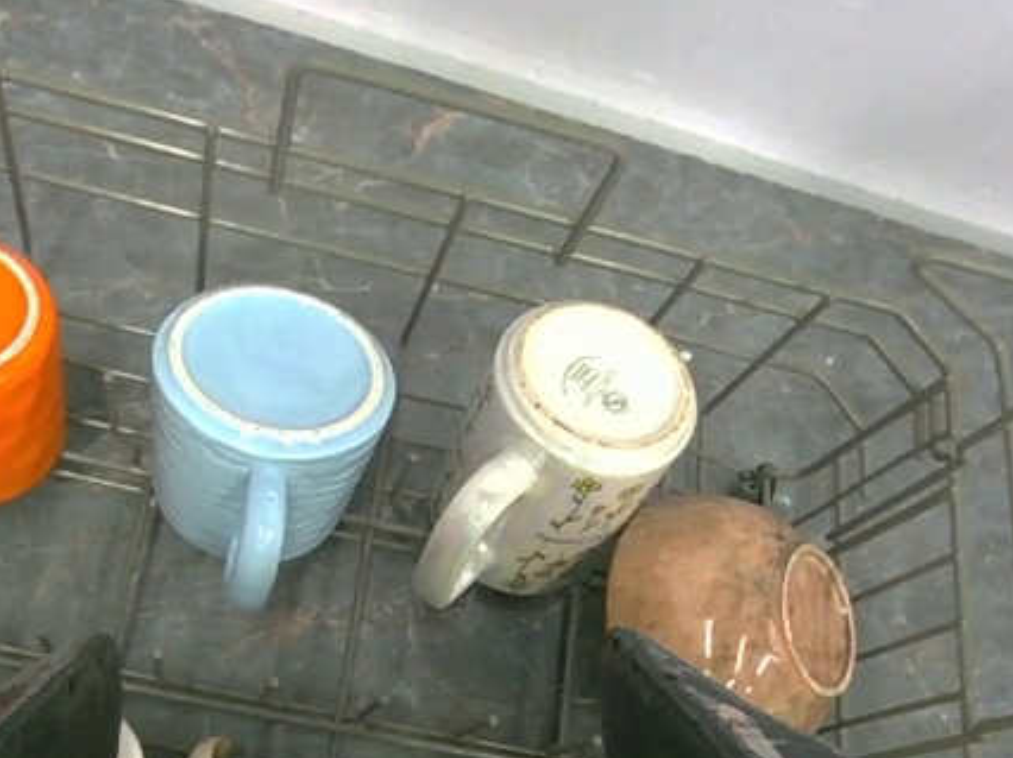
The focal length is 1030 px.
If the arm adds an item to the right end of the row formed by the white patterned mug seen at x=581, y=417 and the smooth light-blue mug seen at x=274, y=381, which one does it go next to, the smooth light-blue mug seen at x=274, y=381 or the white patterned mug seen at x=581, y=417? the white patterned mug
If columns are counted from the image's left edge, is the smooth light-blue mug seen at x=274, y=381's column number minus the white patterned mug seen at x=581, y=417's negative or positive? negative
